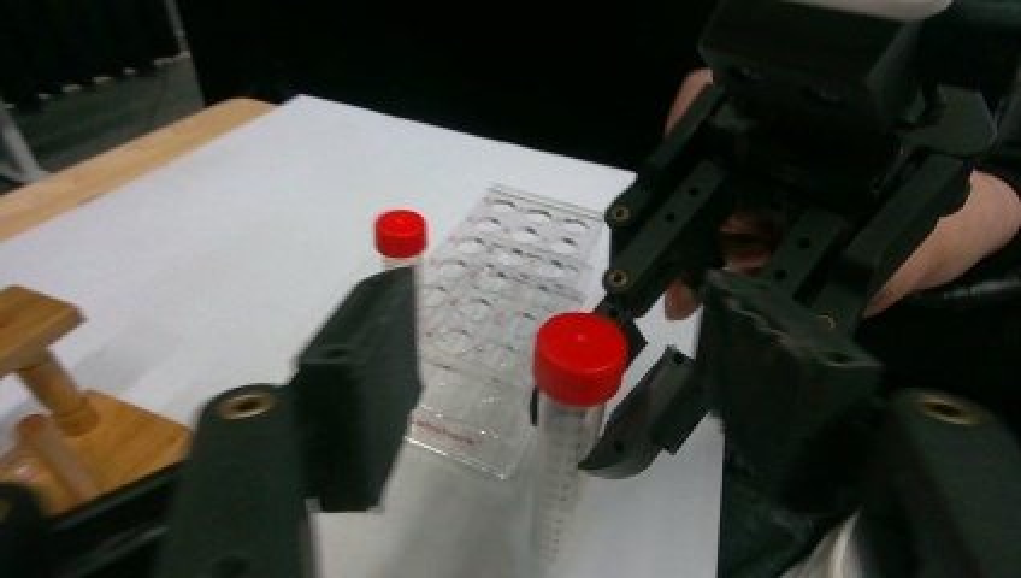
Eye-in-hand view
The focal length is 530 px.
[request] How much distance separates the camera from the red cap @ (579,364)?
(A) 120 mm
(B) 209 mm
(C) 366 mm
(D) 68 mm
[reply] A
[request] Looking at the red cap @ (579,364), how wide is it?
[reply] 21 mm.
